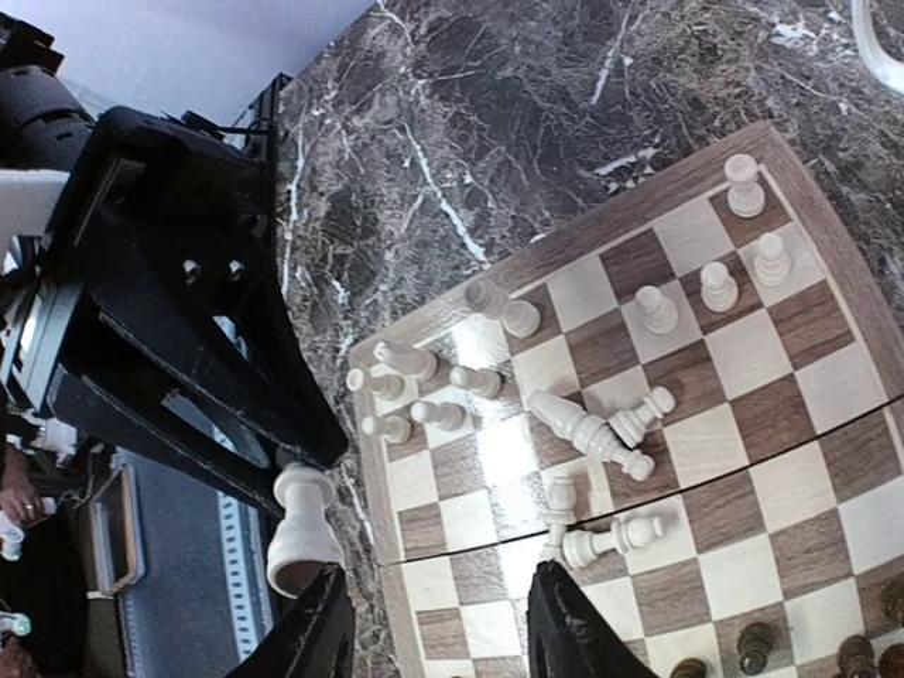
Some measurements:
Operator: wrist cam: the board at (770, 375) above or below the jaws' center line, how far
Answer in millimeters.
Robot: That's 4 millimetres up, gripper frame.
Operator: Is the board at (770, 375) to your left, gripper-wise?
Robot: No.
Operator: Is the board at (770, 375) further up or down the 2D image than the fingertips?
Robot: In the 2D image, the board at (770, 375) appears further up.
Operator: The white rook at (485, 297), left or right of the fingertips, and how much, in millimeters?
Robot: 19 millimetres to the right, approximately.
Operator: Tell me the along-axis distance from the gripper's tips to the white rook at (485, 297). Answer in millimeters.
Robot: 131 millimetres ahead.
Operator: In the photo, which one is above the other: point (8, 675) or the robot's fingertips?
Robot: In the photo, the robot's fingertips are above point (8, 675).
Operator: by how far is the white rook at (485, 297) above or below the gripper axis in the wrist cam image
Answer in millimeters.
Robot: Move 15 millimetres up.
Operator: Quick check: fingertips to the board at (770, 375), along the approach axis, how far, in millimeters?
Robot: 81 millimetres in the pointing direction.
